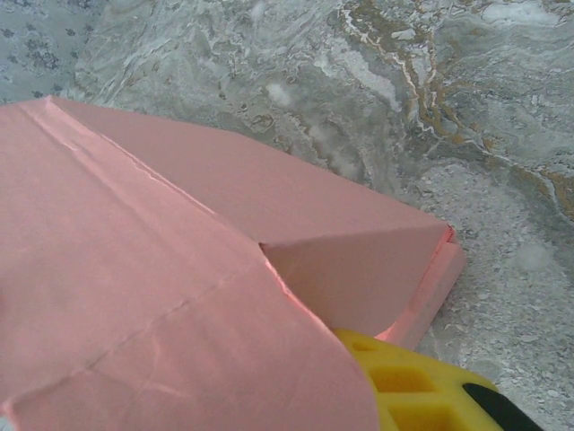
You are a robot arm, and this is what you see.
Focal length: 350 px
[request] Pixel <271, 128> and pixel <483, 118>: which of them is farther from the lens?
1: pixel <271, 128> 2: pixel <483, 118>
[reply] 1: pixel <271, 128>
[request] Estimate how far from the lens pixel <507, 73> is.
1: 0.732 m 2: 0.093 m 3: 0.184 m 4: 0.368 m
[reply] 3: 0.184 m
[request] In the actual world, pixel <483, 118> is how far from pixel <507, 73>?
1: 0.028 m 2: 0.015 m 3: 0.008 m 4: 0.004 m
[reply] 1: 0.028 m
